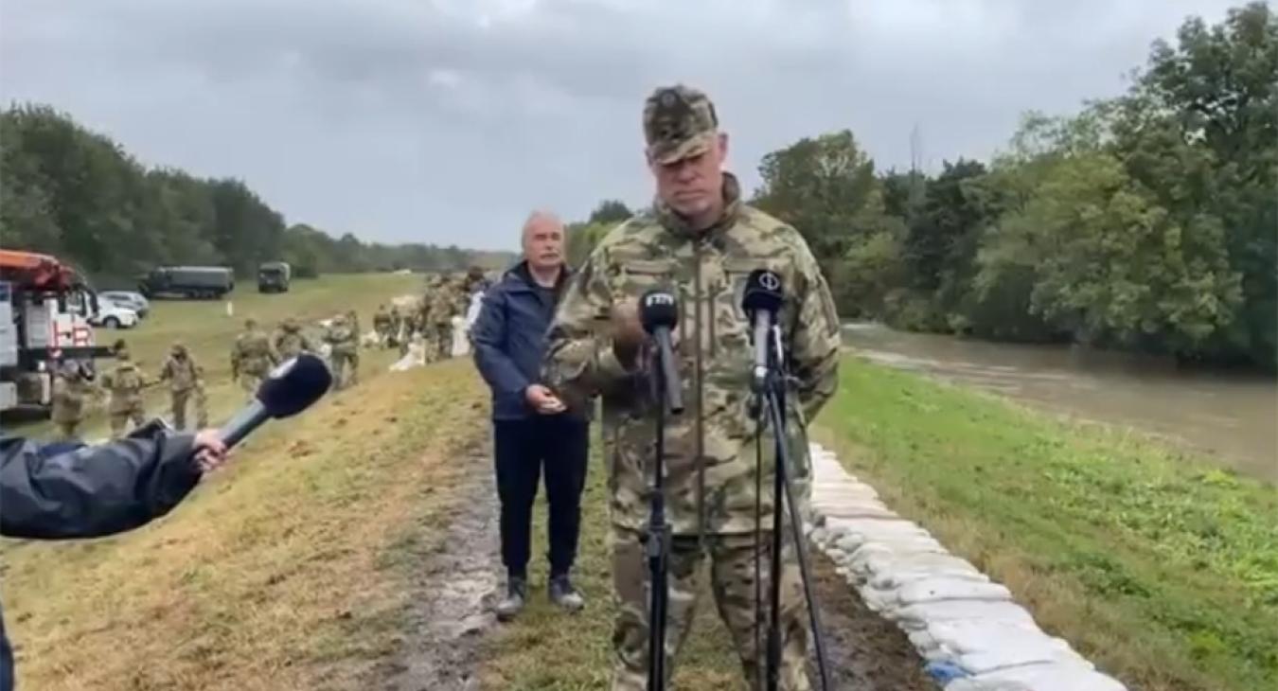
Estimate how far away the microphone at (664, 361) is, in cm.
251.8
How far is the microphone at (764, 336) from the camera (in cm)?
258.2
